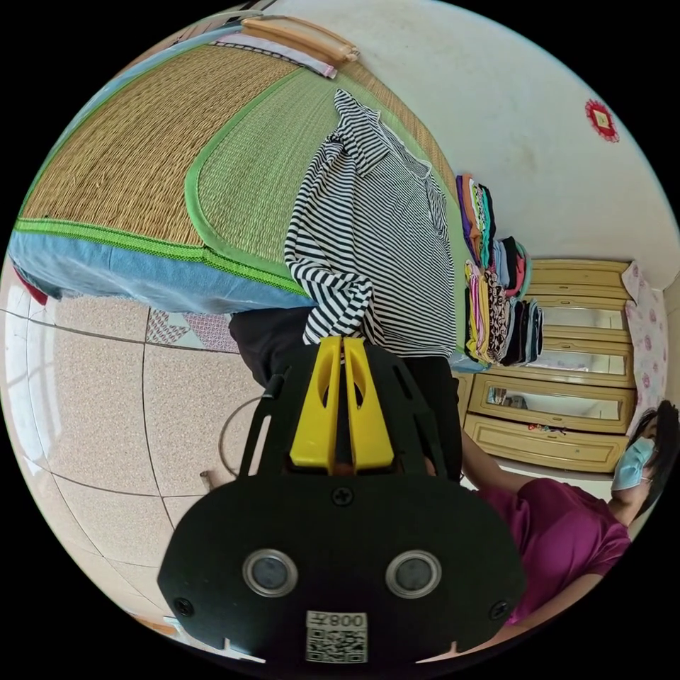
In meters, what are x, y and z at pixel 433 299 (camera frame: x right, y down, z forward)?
(0.344, -0.169, 0.694)

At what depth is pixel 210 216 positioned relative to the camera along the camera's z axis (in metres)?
0.210

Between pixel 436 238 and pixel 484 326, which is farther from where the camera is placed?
pixel 484 326

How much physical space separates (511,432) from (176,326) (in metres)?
3.279

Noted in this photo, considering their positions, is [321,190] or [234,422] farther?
[234,422]

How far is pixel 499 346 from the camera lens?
91.9 cm

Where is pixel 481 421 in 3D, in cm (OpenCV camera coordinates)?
(182.1, 100.4, 211.8)

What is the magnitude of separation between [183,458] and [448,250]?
5.797ft

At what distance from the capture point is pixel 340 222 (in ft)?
1.197

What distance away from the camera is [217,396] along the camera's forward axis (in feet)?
3.018

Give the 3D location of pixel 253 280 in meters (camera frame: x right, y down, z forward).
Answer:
(-0.136, -0.098, 0.275)

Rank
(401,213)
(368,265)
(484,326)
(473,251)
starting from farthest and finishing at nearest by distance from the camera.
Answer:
(473,251)
(484,326)
(401,213)
(368,265)

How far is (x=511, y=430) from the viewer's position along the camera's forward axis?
1772 millimetres

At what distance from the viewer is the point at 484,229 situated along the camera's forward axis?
3.324 ft

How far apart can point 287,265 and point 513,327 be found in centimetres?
207.8

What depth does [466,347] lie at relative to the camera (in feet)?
3.369

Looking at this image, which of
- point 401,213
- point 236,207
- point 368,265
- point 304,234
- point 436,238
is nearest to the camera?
point 236,207

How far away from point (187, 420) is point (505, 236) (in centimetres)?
321.4

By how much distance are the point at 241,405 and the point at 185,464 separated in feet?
1.644

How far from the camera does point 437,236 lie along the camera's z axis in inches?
29.39

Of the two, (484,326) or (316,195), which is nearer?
(316,195)

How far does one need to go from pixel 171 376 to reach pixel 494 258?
8.970 feet

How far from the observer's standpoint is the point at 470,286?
1047 mm
